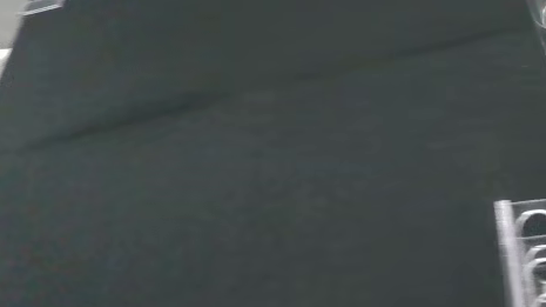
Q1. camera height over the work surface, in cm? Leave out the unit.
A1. 37.9

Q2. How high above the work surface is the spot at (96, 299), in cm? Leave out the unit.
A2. 0.0

